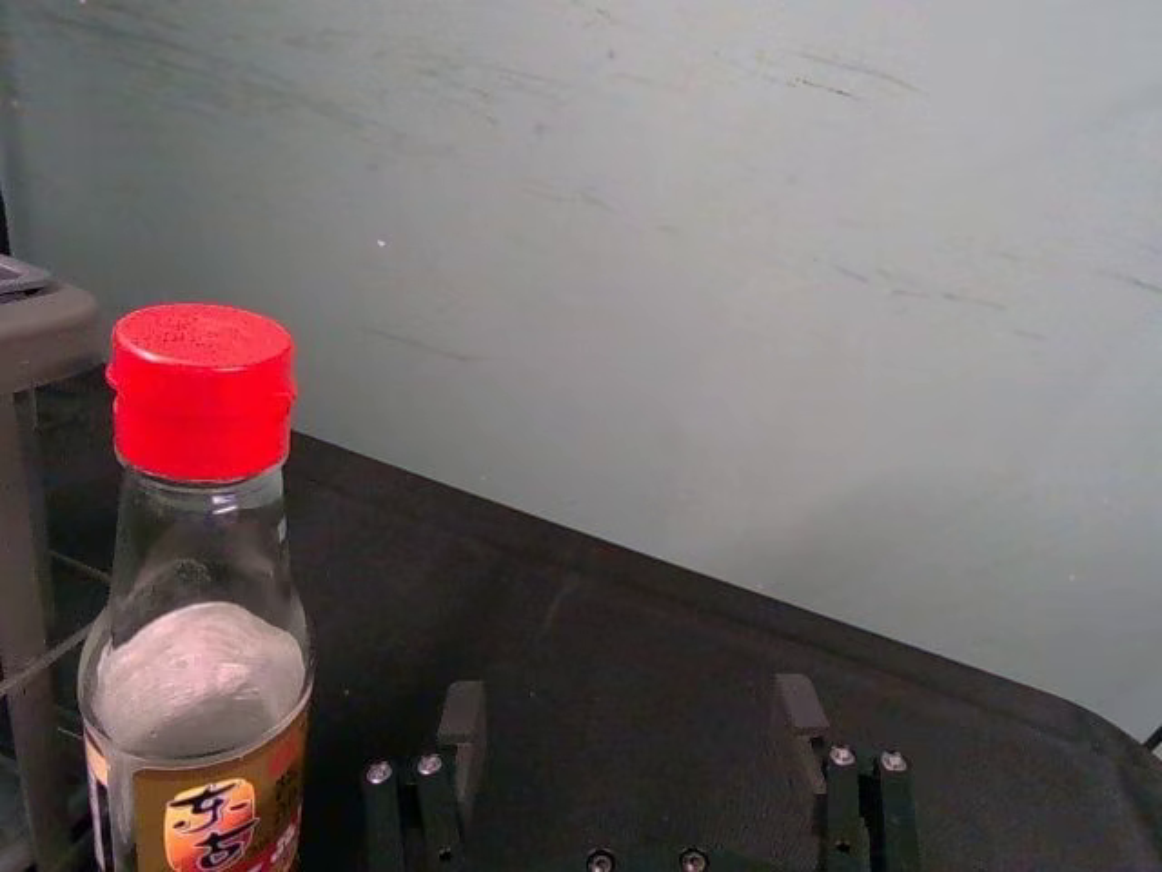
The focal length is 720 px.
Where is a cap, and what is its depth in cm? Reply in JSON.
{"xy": [200, 373], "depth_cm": 12.0}
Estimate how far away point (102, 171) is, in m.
0.716
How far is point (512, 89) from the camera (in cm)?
60.0
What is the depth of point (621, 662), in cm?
32.5
